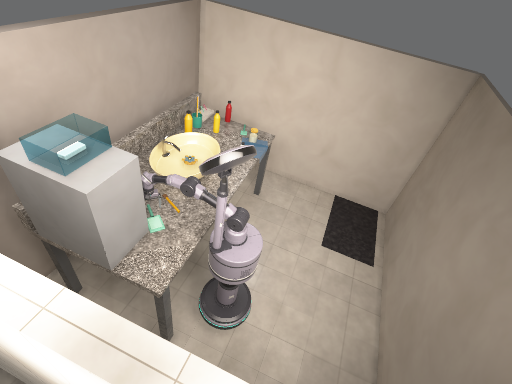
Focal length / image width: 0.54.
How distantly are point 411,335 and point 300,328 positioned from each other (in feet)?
2.847

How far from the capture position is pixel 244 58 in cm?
325.5

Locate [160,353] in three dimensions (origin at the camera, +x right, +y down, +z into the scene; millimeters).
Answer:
(-179, 303, 531)

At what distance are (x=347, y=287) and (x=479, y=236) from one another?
4.619ft

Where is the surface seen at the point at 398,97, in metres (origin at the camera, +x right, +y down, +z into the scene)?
(1.462, -0.969, 2.904)

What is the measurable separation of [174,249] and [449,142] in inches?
103.07

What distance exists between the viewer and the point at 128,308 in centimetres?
236.6

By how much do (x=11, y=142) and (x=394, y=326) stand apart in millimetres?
3071

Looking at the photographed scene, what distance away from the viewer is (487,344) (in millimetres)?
1344

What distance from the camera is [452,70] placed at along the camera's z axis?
260.9 cm

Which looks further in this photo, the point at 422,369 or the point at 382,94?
the point at 382,94

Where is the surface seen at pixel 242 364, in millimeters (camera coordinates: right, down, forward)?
(-105, 1338, 2196)

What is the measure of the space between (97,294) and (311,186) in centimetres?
279.8

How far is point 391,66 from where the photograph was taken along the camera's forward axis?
276.7cm

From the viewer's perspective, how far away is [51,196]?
141.0 cm

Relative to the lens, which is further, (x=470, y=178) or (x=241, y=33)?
(x=241, y=33)

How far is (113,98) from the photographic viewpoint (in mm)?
2421

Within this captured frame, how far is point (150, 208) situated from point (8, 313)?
1.545 metres

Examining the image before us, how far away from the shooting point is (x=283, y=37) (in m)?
2.973

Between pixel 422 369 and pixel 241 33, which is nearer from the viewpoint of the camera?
pixel 422 369

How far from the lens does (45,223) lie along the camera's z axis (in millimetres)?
1639

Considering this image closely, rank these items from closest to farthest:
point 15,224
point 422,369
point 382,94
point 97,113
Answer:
point 422,369 → point 15,224 → point 97,113 → point 382,94

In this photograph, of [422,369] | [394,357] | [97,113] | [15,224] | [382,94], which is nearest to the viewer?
[422,369]
